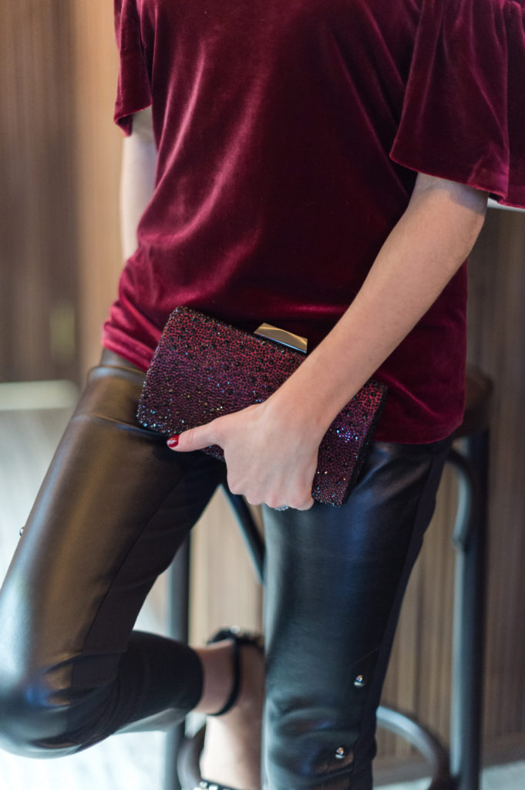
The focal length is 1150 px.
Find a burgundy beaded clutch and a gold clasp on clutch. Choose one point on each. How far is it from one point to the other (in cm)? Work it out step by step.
Burgundy beaded clutch: at (241, 381), depth ≈ 98.3 cm
Gold clasp on clutch: at (283, 337), depth ≈ 97.5 cm
Difference in the image plane ≈ 5.1 cm
Depth difference = 98.3 − 97.5 = 0.8 cm
Straight-line distance = √(difference in the image plane² + depth difference²) = √(5.1² + 0.8²) = 5.2 cm
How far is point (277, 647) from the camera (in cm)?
104.2
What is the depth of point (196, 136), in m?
0.995
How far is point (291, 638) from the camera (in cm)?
102.9
